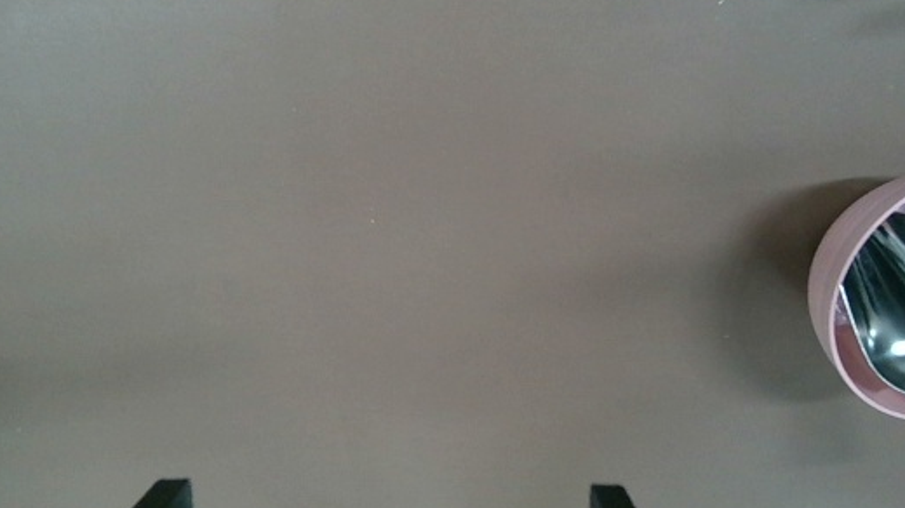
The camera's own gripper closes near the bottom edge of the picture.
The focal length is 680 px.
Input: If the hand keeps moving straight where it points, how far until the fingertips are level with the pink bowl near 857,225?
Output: 31.4 cm
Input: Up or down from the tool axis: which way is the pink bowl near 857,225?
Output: Up
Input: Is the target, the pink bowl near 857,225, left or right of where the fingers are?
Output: Right
